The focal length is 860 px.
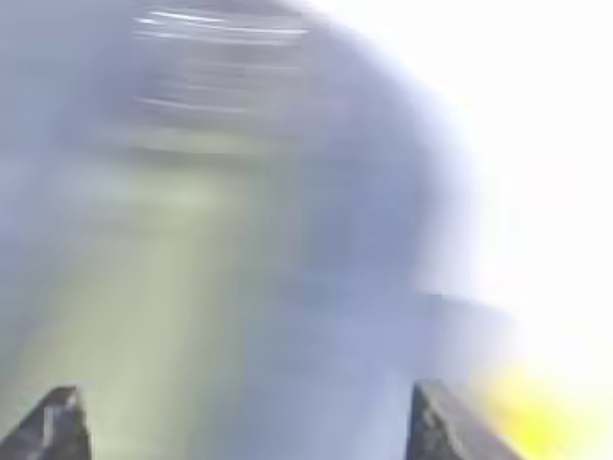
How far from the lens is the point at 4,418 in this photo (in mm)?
219

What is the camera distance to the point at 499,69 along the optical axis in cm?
28.3

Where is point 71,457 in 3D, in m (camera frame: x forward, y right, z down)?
(0.103, -0.029, 0.028)

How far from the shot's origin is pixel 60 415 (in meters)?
0.102

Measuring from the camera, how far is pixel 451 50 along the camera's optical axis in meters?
0.295

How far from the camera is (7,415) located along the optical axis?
0.219m

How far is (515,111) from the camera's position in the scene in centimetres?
27.8

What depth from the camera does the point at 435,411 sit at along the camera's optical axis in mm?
107

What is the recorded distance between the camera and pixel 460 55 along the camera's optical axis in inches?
11.52
